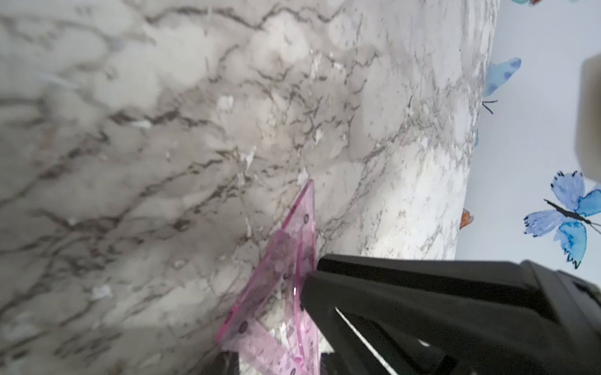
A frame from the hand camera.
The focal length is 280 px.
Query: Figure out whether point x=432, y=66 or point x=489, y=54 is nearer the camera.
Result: Point x=432, y=66.
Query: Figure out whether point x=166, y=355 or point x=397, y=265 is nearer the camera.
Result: Point x=166, y=355.
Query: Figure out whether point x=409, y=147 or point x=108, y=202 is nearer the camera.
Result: Point x=108, y=202.
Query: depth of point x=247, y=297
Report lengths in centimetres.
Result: 10.1 cm.
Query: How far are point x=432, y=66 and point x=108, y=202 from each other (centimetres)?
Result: 25.6 cm.
